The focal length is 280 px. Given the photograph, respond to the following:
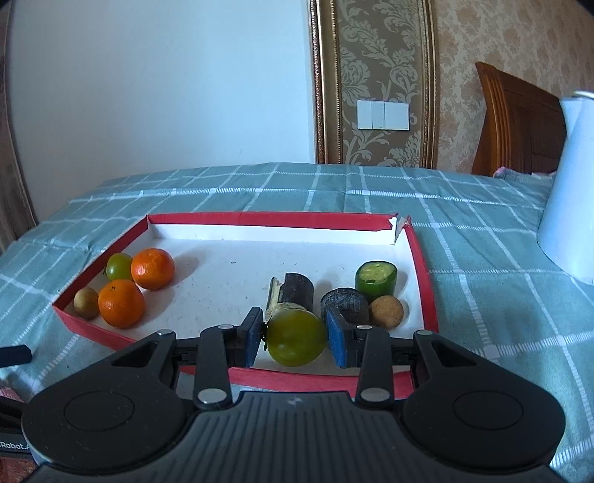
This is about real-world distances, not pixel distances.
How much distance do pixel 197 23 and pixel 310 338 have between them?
0.942 meters

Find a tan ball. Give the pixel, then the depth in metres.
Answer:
[386,311], 0.187 metres

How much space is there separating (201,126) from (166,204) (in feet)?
1.531

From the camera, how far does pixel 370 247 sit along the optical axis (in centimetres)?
29.0

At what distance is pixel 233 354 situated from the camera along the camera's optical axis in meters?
0.091

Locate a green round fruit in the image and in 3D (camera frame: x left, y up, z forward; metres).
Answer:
(296, 338), at (-0.001, -0.043, 0.127)

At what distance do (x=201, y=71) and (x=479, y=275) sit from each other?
88.4 centimetres

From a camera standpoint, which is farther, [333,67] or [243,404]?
[333,67]

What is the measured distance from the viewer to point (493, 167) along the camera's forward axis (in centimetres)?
76.8

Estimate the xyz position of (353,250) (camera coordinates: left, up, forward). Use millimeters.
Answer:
(-62, -3, 287)

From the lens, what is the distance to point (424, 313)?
0.586 feet

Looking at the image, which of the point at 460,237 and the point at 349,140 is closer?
the point at 460,237

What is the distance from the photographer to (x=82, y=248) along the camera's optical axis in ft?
1.117

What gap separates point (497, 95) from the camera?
2.227ft

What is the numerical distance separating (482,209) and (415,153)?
0.519m

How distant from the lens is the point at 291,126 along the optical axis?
0.823m

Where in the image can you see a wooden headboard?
(520,123)

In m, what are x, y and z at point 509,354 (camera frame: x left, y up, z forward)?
(-0.168, -0.084, 0.157)

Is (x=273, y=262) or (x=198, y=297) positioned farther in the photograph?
(x=273, y=262)

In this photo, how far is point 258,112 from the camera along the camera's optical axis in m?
0.793
